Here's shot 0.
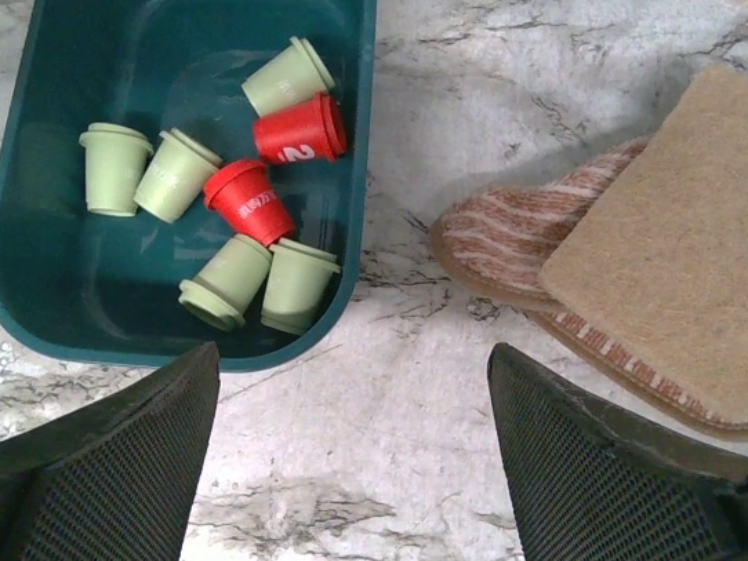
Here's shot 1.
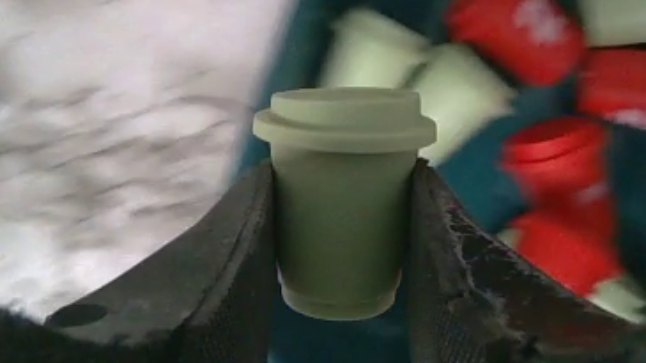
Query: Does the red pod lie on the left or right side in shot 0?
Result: left
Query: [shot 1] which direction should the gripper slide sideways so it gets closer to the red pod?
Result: right
